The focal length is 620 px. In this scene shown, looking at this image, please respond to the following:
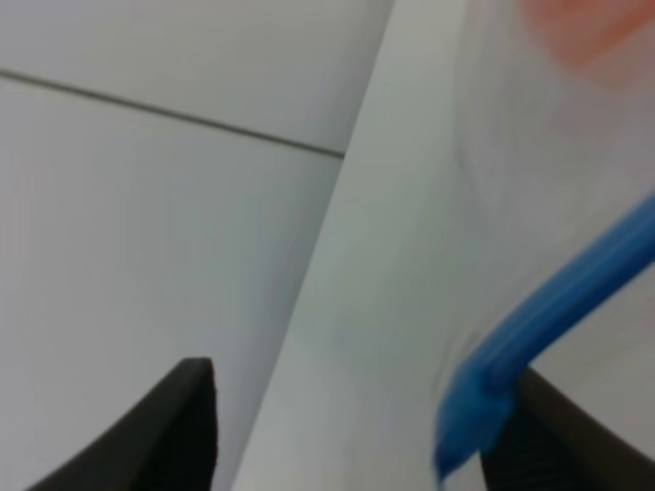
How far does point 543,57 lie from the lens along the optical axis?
276 mm

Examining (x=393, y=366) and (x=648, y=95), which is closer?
(x=648, y=95)

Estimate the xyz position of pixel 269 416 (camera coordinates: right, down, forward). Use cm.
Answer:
(-3.1, 9.6, 34.3)

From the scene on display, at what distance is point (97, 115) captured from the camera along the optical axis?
30.1 centimetres

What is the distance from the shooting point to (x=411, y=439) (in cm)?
27.4

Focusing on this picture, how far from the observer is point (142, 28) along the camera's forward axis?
307mm

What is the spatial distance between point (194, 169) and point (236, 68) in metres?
0.057

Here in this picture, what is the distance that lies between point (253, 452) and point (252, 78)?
0.204 m

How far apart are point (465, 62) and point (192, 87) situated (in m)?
0.138

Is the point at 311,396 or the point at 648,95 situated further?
the point at 311,396

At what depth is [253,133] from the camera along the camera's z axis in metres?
0.332

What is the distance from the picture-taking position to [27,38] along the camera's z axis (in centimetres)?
28.8

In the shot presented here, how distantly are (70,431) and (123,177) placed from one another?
0.131m

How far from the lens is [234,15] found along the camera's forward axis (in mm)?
322

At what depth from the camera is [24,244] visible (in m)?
0.296

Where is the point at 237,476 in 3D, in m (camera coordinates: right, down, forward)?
(-0.050, 0.132, 0.354)

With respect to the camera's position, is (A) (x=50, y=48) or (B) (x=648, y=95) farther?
(A) (x=50, y=48)

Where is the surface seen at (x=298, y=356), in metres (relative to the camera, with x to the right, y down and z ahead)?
(-0.015, 0.062, 0.335)

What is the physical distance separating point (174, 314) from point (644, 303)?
0.221 metres

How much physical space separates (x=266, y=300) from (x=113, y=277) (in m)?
0.082

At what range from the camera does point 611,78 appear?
0.240 metres
